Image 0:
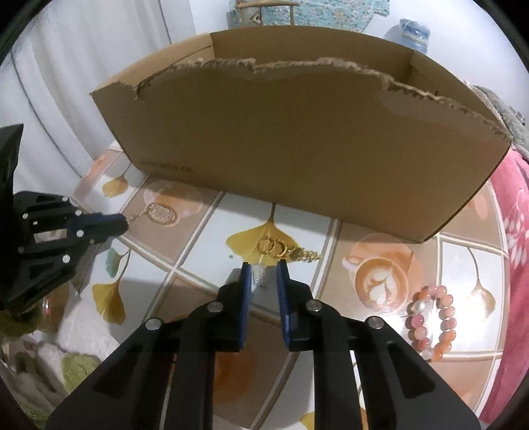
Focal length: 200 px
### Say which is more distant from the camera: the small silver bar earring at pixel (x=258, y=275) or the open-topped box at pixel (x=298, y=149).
That's the small silver bar earring.

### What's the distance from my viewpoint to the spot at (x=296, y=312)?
Looks like 3.0 inches.

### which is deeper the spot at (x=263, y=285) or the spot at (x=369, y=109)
Farther: the spot at (x=263, y=285)

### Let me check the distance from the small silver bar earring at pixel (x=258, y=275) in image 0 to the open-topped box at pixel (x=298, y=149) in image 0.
Close to 3.5 inches.

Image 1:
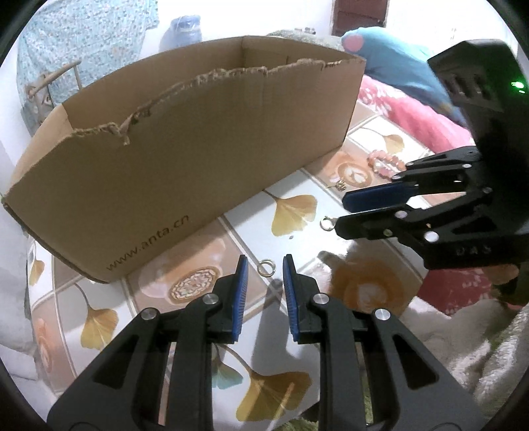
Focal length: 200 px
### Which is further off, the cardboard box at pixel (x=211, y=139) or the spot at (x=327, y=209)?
My answer is the spot at (x=327, y=209).

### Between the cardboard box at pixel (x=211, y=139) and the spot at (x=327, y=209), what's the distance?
Straight line: 4.3 inches.

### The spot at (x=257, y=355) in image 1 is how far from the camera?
About 4.0 inches from the camera.

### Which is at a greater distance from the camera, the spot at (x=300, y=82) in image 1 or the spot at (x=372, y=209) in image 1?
Farther: the spot at (x=372, y=209) in image 1

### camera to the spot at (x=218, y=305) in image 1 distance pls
2.9 inches.

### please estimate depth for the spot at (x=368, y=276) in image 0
Close to 5.1 inches.

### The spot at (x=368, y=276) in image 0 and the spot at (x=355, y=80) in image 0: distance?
Around 5.0 inches.

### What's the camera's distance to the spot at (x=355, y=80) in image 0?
About 2.6 inches.

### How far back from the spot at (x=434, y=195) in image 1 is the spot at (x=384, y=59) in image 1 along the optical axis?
The gap is 6.1 inches.

